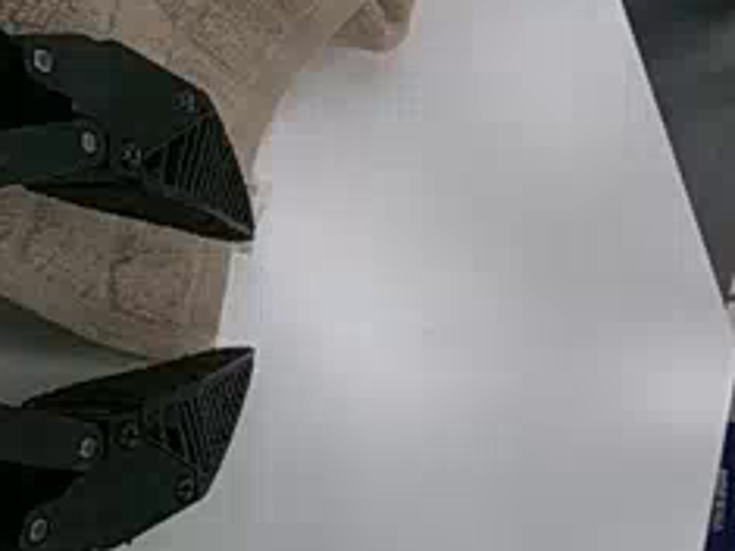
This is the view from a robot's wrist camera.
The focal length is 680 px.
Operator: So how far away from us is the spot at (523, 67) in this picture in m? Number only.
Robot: 0.420
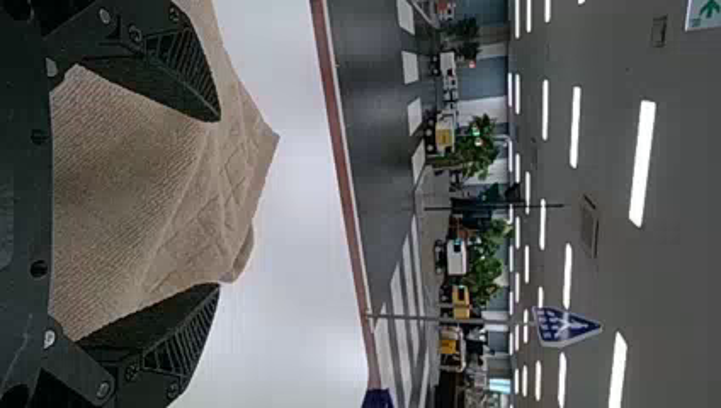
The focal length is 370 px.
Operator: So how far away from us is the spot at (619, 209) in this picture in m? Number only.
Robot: 4.308
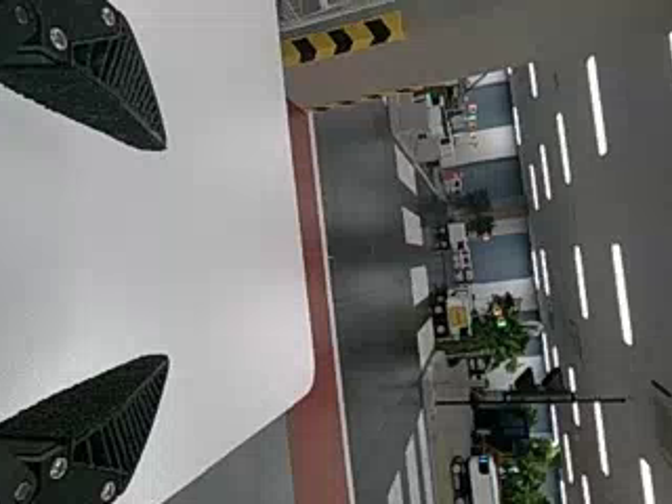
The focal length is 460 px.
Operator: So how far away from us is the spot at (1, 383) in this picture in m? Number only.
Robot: 0.231
